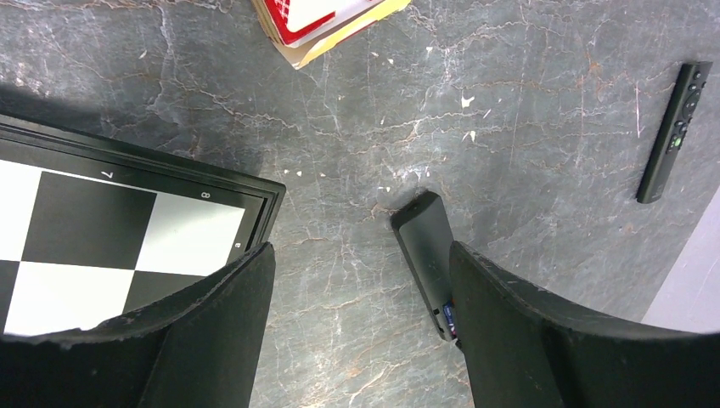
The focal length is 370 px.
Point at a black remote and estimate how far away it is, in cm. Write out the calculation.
Position in the image: (694, 71)
Edges: (645, 202), (698, 62)
Apparent size = √((698 - 645)² + (202 - 62)²) = 150 px
Real size ≈ 14.9 cm
Depth = focal length · real size / apparent size = 370 · 14.9 / 150 = 36.8 cm
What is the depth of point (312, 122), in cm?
18.7
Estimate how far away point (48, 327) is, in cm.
14.2
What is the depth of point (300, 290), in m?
0.23
